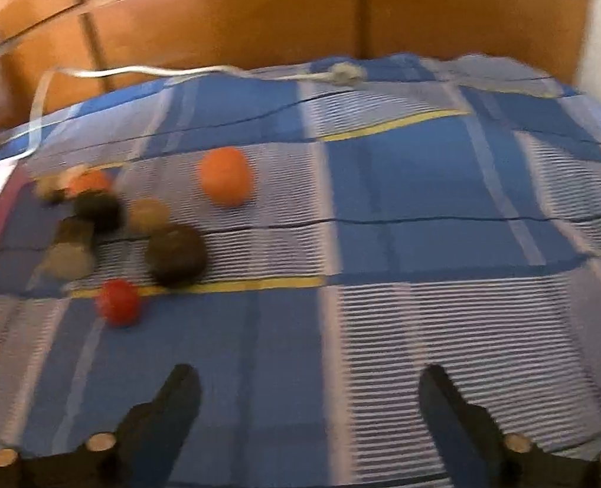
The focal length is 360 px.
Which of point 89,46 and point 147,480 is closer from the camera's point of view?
point 147,480

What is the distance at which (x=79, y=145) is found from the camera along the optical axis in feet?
1.16

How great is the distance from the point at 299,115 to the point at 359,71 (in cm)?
10.8

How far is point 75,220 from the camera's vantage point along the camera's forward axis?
0.20 meters

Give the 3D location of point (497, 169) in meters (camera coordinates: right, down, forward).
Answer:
(0.150, -0.060, 0.245)

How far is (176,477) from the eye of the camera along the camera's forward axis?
120 millimetres

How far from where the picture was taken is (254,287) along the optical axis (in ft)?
0.64

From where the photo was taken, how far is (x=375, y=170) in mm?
264

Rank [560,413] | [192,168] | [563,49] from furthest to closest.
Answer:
[563,49]
[192,168]
[560,413]

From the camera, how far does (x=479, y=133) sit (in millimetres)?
253

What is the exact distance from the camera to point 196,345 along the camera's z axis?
17.0cm

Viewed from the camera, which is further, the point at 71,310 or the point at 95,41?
the point at 95,41

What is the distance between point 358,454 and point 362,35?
19.46 inches

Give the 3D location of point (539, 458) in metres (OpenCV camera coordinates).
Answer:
(0.055, 0.048, 0.059)

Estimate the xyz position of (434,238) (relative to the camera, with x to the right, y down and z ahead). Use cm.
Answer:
(8.2, -0.4, 21.1)

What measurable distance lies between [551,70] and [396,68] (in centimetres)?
30.0

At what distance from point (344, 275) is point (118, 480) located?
153mm

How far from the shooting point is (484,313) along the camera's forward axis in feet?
0.55

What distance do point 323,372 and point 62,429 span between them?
5.28 inches

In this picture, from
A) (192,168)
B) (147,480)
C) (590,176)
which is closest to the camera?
(147,480)

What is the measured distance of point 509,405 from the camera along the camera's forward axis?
13.0 centimetres

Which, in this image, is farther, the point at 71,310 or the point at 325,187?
the point at 325,187

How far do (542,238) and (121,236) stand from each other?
290mm
